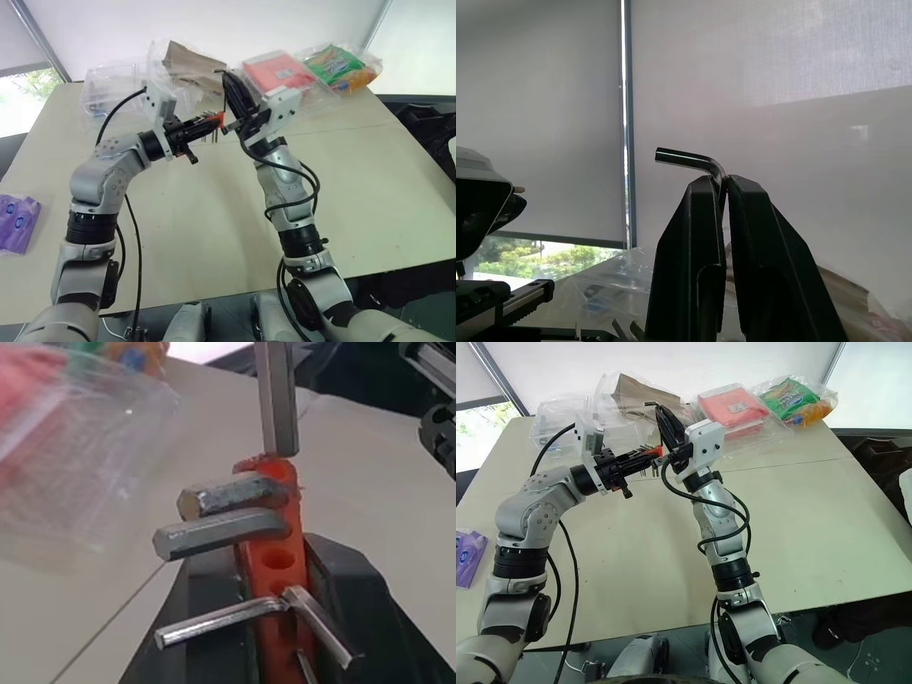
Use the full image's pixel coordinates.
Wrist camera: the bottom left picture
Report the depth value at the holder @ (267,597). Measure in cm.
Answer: Estimated at 7.3 centimetres.
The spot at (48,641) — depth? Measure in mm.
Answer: 332 millimetres.
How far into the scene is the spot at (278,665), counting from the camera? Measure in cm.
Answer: Approximately 7.0 centimetres.
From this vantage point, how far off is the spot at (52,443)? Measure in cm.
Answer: The depth is 45.8 centimetres.
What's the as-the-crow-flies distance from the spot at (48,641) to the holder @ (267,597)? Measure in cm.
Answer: Best guess: 28.4 centimetres.
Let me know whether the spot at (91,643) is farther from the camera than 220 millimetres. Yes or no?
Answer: Yes
